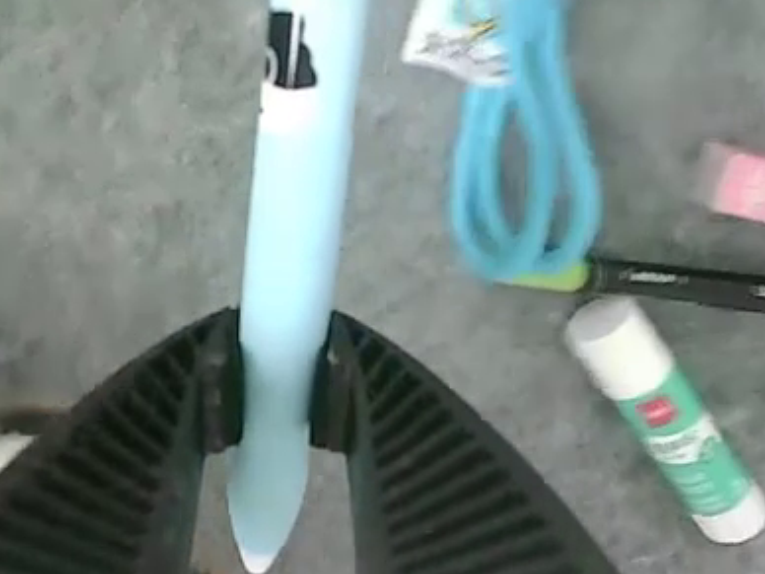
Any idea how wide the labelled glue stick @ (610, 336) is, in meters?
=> 0.019 meters
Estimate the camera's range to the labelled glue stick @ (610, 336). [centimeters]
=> 23.5 centimeters
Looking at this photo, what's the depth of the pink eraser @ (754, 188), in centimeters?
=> 22.7 centimeters
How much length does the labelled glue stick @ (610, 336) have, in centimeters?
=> 8.3 centimeters
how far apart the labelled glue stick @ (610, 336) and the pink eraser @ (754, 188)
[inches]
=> 2.1 inches
